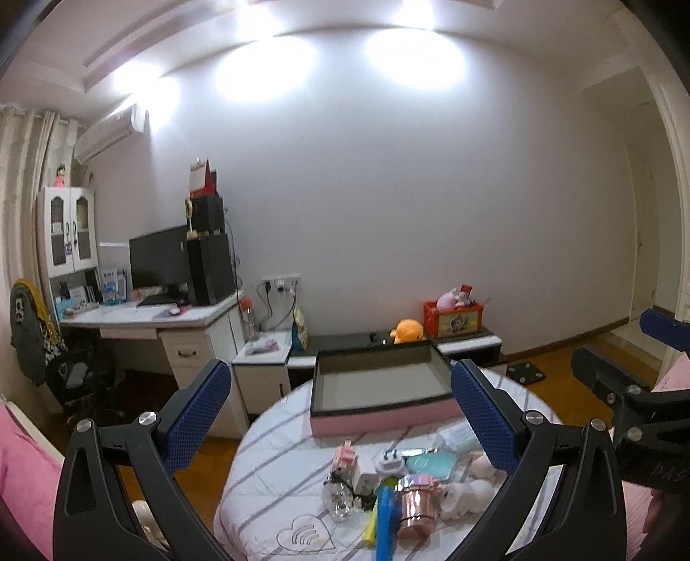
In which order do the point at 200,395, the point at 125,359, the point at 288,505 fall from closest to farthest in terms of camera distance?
1. the point at 200,395
2. the point at 288,505
3. the point at 125,359

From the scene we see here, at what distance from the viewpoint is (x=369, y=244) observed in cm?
150.7

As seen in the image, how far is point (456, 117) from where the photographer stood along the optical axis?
1.341 m

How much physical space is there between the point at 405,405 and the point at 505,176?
1.691 meters

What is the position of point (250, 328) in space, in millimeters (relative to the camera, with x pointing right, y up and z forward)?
(-513, -257, 1474)

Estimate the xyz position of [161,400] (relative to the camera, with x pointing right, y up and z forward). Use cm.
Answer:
(-129.8, -85.0, 148.7)

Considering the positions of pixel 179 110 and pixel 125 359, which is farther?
pixel 125 359

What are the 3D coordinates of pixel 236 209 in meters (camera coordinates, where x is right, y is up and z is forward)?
(-0.618, 0.446, 1.477)

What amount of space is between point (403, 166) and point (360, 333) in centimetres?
103.2

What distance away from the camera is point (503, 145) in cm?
136.2

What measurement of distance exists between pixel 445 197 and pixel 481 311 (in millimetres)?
703

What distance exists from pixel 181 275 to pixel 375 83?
1.678 meters

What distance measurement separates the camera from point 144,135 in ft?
4.500

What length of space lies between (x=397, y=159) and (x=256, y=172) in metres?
0.837

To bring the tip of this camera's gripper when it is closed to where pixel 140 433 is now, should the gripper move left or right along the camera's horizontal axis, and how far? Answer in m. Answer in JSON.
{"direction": "left", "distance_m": 0.058}

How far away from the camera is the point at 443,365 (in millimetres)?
515

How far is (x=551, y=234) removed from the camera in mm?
1467

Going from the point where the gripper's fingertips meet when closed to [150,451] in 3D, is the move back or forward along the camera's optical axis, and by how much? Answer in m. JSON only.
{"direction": "back", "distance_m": 0.084}

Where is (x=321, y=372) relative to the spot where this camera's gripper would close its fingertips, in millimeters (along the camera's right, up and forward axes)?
(-40, -170, 464)

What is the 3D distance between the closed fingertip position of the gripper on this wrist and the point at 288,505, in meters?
0.286

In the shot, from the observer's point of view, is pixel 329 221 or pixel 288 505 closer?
pixel 288 505

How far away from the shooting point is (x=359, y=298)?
156.7 cm

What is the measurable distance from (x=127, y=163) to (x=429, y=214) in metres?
2.246

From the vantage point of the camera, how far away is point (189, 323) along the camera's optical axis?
1.045 meters

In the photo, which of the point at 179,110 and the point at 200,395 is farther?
the point at 179,110

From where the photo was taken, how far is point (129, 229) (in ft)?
4.946

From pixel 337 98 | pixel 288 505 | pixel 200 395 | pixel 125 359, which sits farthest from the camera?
pixel 125 359
